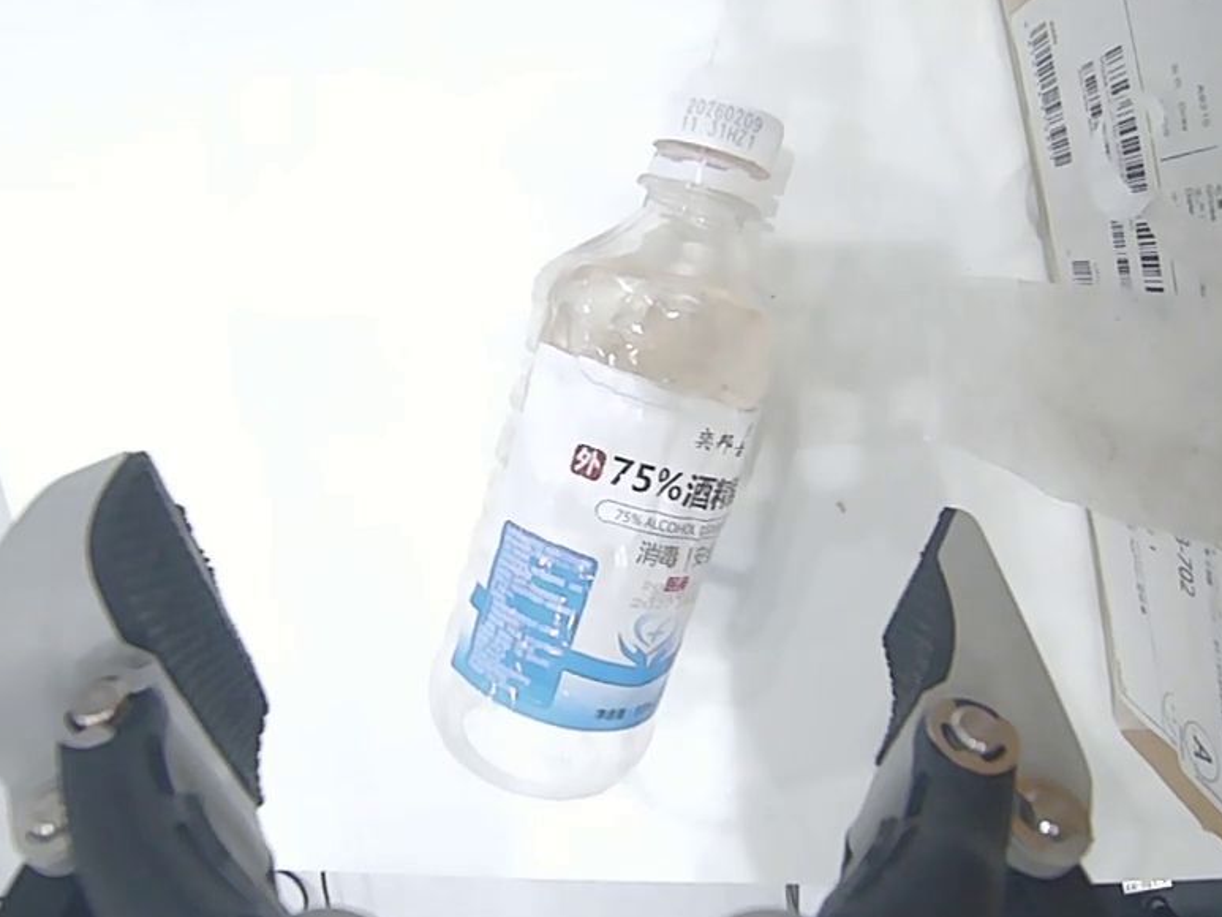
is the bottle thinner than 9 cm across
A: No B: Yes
B
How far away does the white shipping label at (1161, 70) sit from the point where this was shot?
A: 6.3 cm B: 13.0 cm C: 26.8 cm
B
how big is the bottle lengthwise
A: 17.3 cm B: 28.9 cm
A
